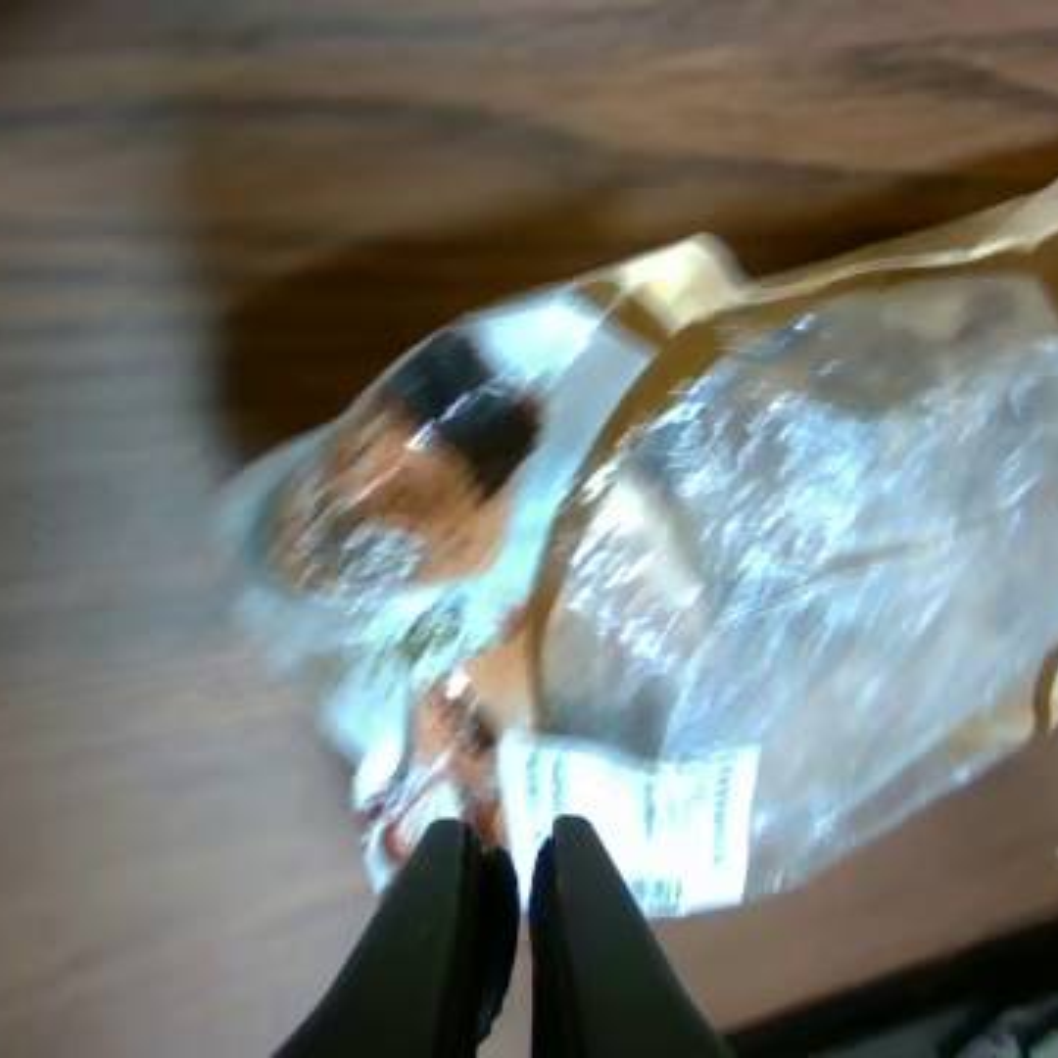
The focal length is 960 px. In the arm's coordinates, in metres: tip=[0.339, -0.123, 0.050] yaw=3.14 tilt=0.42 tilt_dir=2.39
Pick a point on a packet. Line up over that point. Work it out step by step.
Packet: pixel (886, 504)
Where the gripper would land: (398, 648)
Offset right in the image ≈ 0.068 m
Offset up in the image ≈ 0.007 m
Image right, in the arm's axes = (cos(yaw), sin(yaw)) = (cos(3.14), sin(3.14)) = (-1.000, 0.002)
Image up, in the arm's axes = (-sin(yaw), cos(yaw)) = (-0.002, -1.000)
Move = offset right × image right + offset up × image up = 0.068 × (-1.000, 0.002) + 0.007 × (-0.002, -1.000) = (-0.068, -0.007) m
Goal = tip + move = (0.339, -0.123) + (-0.068, -0.007) = (0.271, -0.130) m
Length of the move = √((-0.068)² + (-0.007)²) = 0.068 m
Already lined up (within 0.02 m)? 0.068 ≥ 0.02, so no
